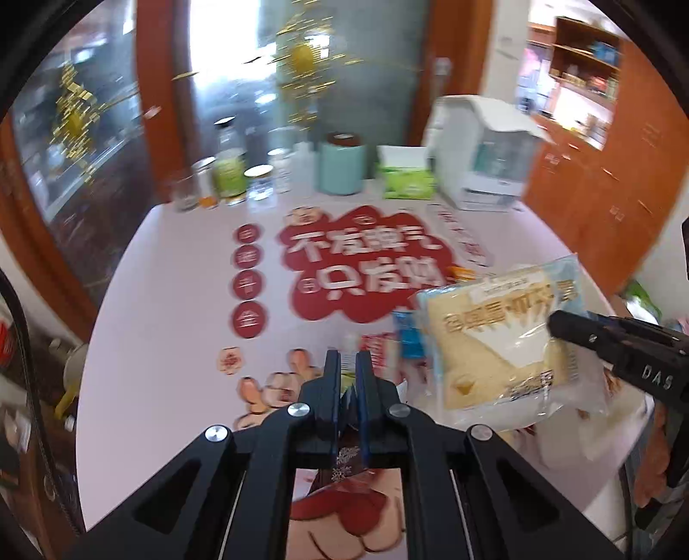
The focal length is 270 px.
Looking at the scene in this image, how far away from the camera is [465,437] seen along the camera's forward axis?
0.214 ft

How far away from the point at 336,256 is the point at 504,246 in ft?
1.30

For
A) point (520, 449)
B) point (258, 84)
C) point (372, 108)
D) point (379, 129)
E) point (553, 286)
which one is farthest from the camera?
point (379, 129)

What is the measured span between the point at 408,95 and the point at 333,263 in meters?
0.50

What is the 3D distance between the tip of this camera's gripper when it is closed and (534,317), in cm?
14.3

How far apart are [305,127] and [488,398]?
642mm

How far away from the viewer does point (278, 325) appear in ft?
1.17

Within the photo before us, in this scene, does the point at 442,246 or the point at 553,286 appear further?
the point at 442,246

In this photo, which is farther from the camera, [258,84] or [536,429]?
[258,84]

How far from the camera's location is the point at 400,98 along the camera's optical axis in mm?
536

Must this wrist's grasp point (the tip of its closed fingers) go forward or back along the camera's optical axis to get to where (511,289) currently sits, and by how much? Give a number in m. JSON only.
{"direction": "forward", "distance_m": 0.039}

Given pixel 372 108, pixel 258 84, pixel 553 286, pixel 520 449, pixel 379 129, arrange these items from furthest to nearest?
pixel 379 129
pixel 372 108
pixel 258 84
pixel 520 449
pixel 553 286

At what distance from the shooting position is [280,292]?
0.39 meters

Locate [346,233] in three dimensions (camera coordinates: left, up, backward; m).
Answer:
(-0.008, 0.112, -0.499)

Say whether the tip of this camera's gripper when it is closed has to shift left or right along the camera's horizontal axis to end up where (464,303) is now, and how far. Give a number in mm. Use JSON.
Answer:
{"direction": "right", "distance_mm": 86}

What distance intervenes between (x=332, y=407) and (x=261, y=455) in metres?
0.03

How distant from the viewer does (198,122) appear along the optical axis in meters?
0.46

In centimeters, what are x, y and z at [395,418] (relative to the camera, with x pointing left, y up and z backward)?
(-1.6, -3.9, -7.3)

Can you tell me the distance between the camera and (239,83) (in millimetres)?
418

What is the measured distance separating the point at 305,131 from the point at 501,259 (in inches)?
21.23

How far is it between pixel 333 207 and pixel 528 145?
1.772ft

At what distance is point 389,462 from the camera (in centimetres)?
6.7

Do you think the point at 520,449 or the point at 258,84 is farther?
the point at 258,84

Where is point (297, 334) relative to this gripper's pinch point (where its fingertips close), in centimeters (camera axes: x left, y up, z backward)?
(6.0, -2.2, -22.0)

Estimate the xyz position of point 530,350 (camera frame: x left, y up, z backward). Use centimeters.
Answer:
(-13.3, -4.1, -15.0)

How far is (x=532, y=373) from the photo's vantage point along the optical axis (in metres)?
0.15

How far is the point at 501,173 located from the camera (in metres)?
0.53
